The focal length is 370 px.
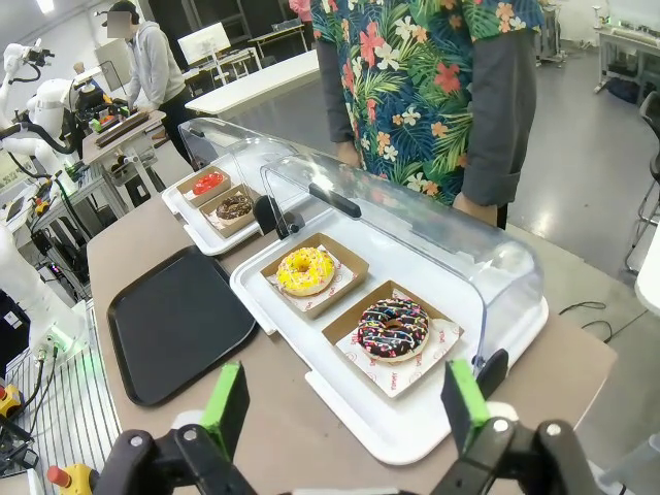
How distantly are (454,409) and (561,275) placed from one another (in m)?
1.626

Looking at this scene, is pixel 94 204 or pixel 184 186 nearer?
pixel 184 186

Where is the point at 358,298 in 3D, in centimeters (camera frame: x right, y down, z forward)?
(4.2, 6.6, 56.5)

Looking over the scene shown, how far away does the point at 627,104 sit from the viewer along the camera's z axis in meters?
2.480

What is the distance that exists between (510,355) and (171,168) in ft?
11.107

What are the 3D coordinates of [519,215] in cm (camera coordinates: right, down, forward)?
(102.1, -21.8, 183.8)

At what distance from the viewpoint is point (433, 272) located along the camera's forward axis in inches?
22.19

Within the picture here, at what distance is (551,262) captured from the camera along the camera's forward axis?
1486mm

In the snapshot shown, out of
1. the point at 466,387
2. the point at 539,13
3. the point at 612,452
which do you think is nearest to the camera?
the point at 466,387

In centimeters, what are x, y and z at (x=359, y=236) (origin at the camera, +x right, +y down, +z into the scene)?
(5.2, -3.3, 67.1)

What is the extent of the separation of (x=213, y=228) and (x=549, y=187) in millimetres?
1953

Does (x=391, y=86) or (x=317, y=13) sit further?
(x=317, y=13)

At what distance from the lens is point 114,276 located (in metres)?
0.796

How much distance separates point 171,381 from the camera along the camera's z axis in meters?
0.538

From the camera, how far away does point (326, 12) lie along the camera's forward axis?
2.135 ft

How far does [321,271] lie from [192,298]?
10.50 inches

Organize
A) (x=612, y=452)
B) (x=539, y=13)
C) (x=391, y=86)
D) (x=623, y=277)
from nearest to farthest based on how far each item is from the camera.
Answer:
(x=539, y=13) → (x=391, y=86) → (x=612, y=452) → (x=623, y=277)

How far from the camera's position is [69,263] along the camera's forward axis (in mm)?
2129

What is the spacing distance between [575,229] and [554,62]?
321.7 cm

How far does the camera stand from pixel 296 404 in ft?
1.519

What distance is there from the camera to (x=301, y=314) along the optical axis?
0.571 metres

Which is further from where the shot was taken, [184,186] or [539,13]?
[184,186]

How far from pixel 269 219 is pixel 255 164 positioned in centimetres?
12.7
